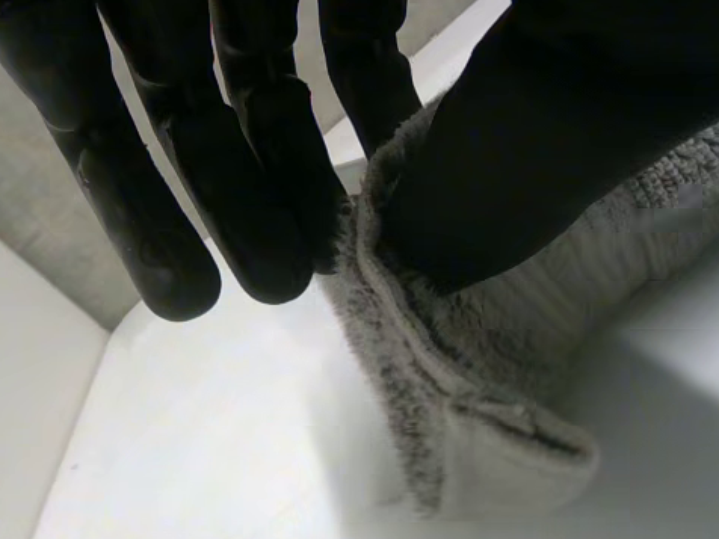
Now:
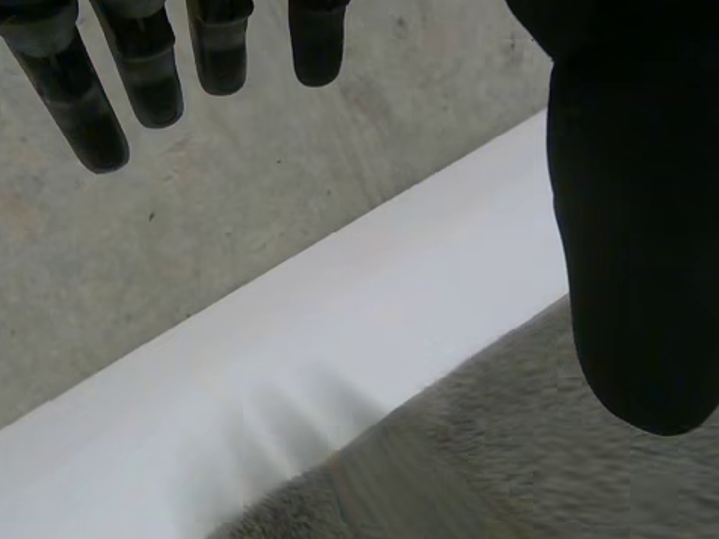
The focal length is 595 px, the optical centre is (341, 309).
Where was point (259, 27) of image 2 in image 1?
out of view
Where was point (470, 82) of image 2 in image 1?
out of view
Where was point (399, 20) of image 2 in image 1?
out of view
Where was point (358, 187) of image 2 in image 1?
[437, 3]
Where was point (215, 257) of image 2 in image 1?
[323, 92]
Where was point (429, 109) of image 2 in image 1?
out of view
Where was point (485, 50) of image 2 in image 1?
out of view
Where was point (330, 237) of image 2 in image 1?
[417, 55]
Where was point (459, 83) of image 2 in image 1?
out of view
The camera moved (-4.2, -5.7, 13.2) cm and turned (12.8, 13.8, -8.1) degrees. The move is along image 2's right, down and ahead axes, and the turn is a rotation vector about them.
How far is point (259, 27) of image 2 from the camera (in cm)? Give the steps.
In image 1: out of view, so can't triangulate
Estimated depth ≈ 54.2 cm
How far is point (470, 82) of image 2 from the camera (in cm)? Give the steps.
In image 1: out of view, so can't triangulate
Estimated depth ≈ 63.3 cm
